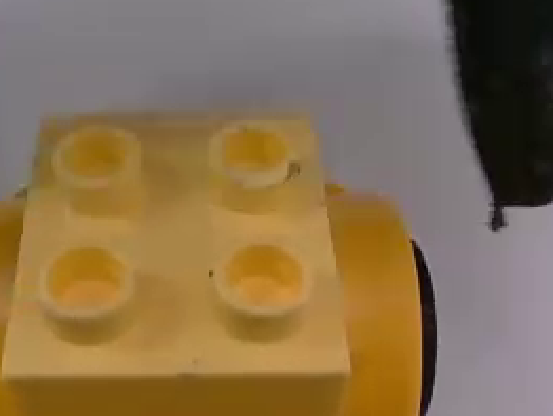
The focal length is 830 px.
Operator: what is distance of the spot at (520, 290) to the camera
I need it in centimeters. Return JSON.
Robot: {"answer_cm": 13.7}
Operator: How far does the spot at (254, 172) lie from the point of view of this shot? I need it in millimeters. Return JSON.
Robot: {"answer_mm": 91}
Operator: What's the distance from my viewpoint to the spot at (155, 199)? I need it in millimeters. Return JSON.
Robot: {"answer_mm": 89}
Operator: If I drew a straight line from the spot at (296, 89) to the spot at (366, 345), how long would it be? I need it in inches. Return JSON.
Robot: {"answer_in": 3.3}
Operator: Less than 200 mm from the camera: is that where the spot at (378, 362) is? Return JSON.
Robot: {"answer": true}
